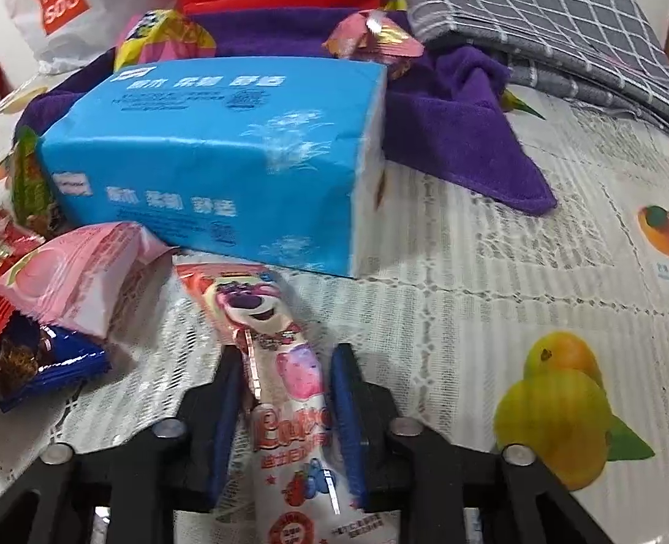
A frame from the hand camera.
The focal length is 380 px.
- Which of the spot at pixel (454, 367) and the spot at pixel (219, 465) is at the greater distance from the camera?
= spot at pixel (454, 367)
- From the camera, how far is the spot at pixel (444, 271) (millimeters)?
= 155
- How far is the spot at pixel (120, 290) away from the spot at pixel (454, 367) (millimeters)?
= 136
